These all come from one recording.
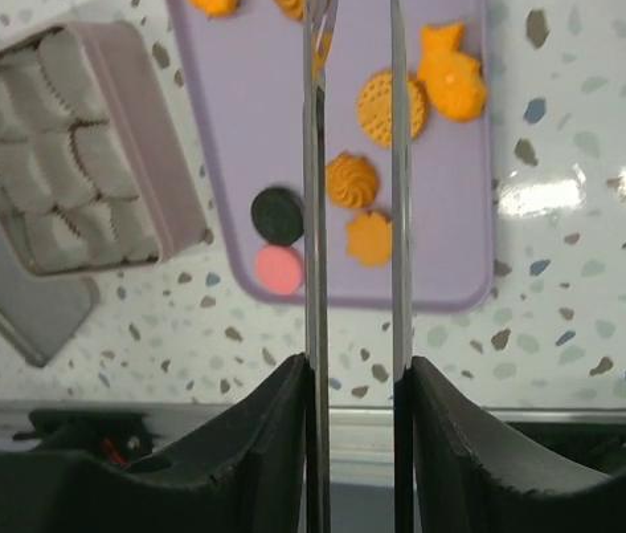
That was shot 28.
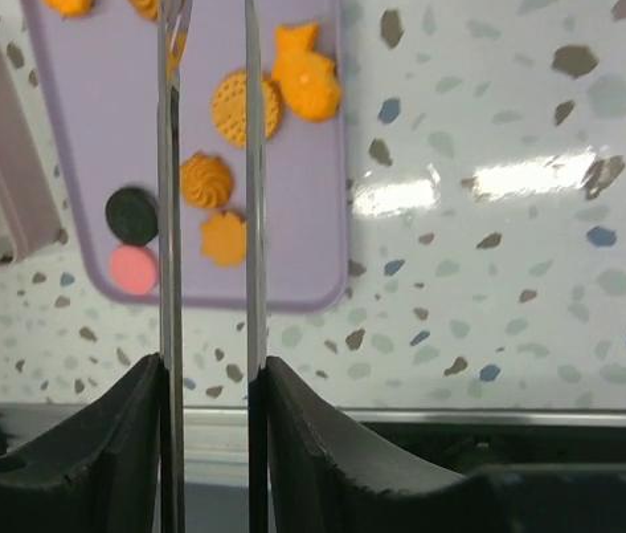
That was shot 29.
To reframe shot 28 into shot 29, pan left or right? right
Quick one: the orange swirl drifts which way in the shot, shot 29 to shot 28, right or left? right
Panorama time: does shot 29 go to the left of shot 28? no
